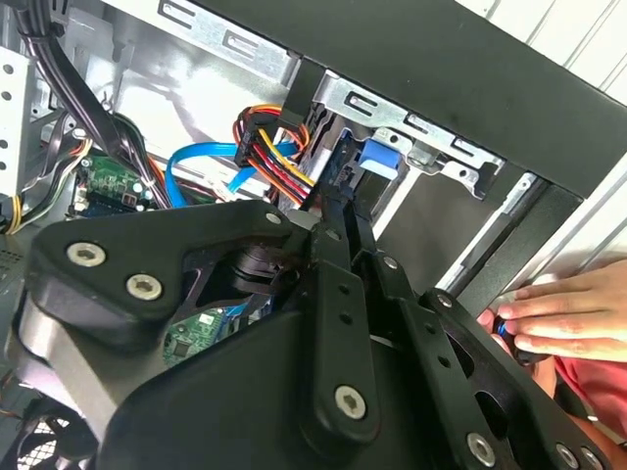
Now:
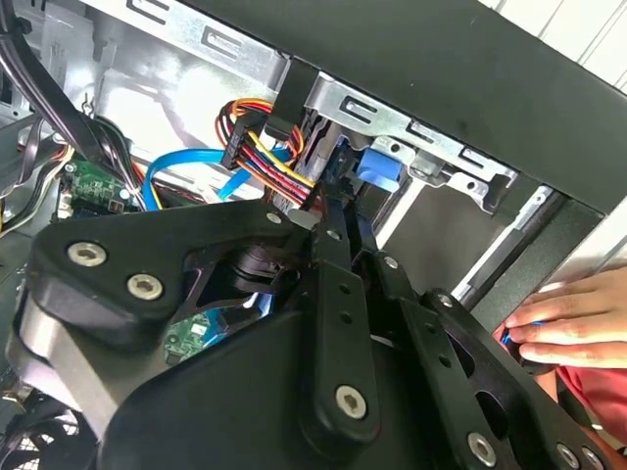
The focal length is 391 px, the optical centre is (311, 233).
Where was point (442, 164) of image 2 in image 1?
[436, 154]
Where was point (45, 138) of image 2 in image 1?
[65, 134]
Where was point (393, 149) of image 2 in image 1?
[392, 140]
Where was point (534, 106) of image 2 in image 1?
[517, 100]
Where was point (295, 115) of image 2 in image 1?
[303, 109]
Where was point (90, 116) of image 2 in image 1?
[109, 112]
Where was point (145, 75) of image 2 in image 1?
[158, 75]
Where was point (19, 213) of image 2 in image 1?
[36, 207]
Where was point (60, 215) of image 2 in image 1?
[76, 208]
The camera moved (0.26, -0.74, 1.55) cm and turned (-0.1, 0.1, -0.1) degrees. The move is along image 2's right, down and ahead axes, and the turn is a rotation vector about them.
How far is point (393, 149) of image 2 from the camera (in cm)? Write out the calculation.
Same point in image 1: (392, 140)
Lens distortion: small
Corrected for the turn = (392, 140) rotated by (0.1, -0.1, 0.1) degrees = (391, 139)
Shift in y = 139 - 149 = -10 px
Pixels from centre = 139 - 233 = -94 px
Depth = (focal length * move down - pixels from centre * move ahead) / shift = (391 * (-0.74) - (-94) * 1.55) / (-10) = (-289.34 - (-145.7)) / (-10) = -143.64 / (-10) = 14.4 cm
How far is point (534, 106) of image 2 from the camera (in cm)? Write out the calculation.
Same point in image 1: (517, 100)
Lens distortion: small
Corrected for the turn = (517, 100) rotated by (0.1, -0.1, 0.1) degrees = (516, 100)
Shift in x = 516 - 534 = -18 px
Pixels from centre = 516 - 311 = 205 px
Depth = (focal length * move right - pixels from centre * move ahead) / shift = (391 * 0.26 - 205 * 1.55) / (-18) = (101.66 - 317.75) / (-18) = -216.09 / (-18) = 12.0 cm
